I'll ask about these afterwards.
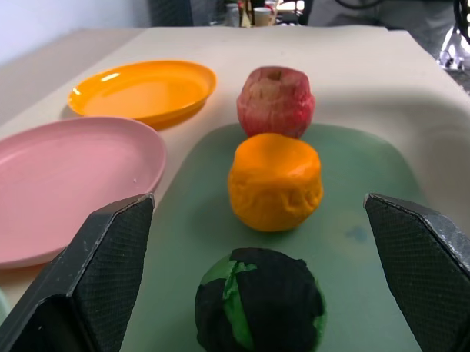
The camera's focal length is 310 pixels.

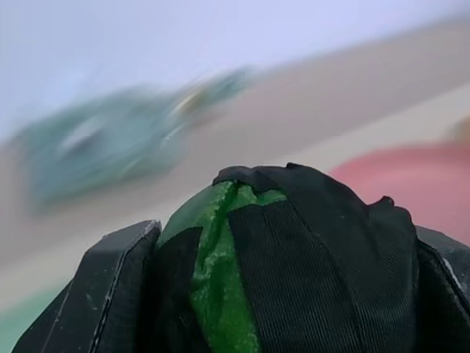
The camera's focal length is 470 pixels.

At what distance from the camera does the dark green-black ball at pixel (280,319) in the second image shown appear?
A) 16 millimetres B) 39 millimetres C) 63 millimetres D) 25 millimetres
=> C
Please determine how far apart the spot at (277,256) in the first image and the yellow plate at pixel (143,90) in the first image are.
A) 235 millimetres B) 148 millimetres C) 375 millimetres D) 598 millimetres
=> C
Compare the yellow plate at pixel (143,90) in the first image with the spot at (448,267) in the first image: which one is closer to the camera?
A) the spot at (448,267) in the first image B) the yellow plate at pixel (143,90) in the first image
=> A
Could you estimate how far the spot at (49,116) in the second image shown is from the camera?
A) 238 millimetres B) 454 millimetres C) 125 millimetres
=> B
